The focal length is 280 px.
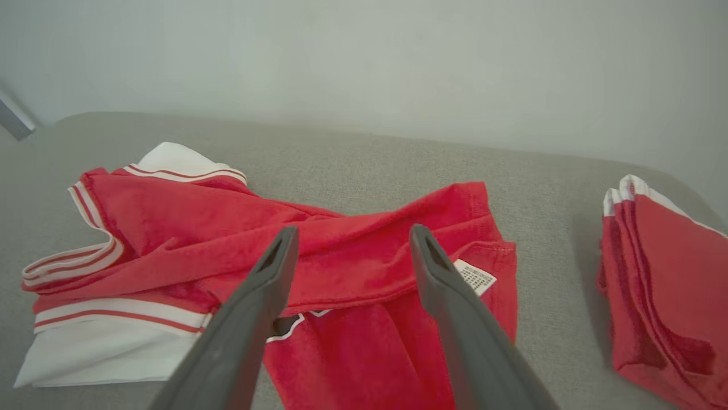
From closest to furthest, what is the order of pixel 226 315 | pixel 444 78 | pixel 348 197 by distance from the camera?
pixel 226 315 < pixel 348 197 < pixel 444 78

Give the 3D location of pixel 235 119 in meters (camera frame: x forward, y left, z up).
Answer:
(0.590, 0.272, 0.179)

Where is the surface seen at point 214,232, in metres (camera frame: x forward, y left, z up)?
(0.229, 0.123, -0.024)

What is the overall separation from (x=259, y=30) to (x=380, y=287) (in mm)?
463

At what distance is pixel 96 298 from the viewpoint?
0.664ft

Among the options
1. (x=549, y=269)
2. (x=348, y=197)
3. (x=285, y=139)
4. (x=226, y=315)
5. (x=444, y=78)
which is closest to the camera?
(x=226, y=315)

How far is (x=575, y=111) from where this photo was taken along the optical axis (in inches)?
16.74

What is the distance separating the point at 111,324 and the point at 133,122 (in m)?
0.380

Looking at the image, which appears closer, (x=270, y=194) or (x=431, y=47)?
(x=270, y=194)

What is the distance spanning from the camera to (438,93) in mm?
459

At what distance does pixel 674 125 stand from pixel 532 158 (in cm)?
27.1

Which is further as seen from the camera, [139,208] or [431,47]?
[431,47]

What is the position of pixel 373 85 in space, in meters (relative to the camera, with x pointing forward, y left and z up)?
(0.473, -0.018, 0.201)

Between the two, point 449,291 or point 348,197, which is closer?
point 449,291

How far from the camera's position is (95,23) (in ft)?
1.637

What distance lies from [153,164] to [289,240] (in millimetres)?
288

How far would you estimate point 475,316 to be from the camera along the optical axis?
0.070 metres

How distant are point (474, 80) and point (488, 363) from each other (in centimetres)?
45.7

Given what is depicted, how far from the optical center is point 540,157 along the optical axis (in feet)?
1.160

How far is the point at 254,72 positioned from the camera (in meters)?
0.502

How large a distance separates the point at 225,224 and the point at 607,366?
1.002 ft

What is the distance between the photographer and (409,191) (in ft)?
0.978

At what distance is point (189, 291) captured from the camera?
19.7 centimetres
